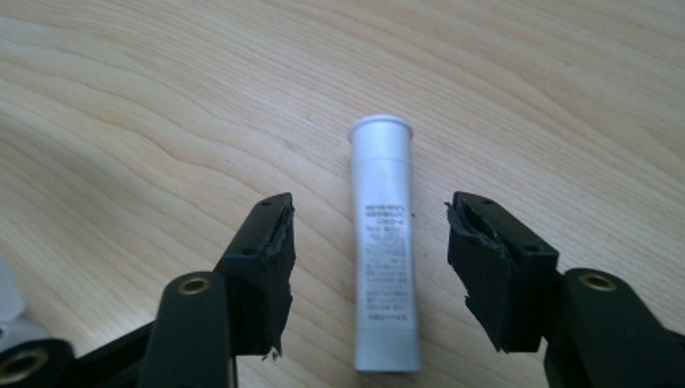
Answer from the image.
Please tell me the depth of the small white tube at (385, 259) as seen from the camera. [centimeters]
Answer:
Estimated at 11.6 cm.
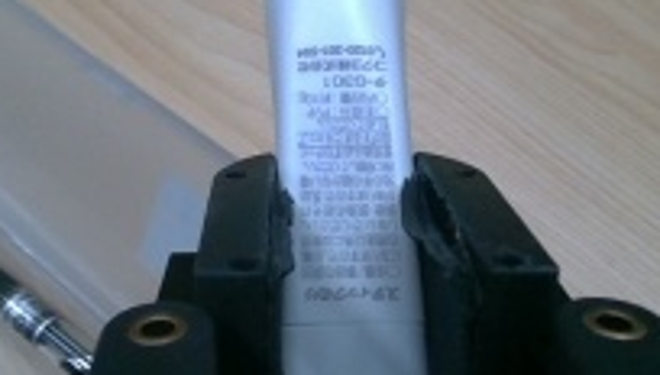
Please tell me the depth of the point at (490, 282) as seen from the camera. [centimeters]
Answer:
Estimated at 7.4 cm.
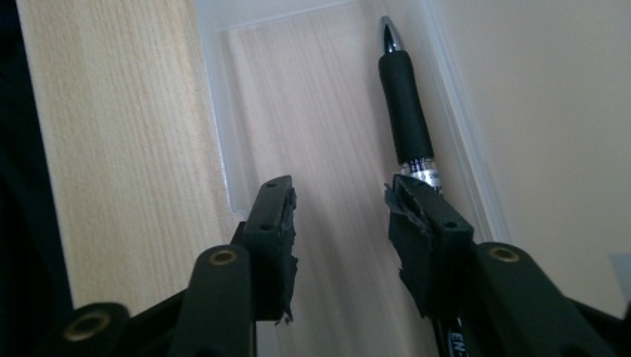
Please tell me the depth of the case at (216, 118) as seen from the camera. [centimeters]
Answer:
Estimated at 11.9 cm.
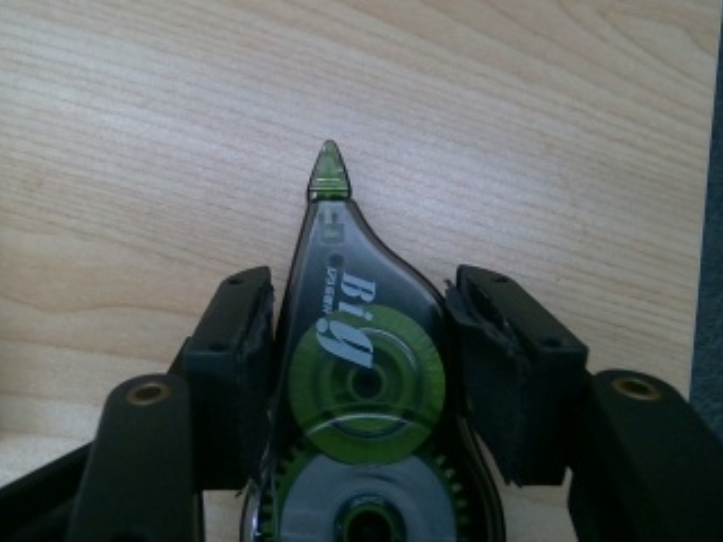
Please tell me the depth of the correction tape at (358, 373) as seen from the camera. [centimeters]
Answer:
Estimated at 8.1 cm.
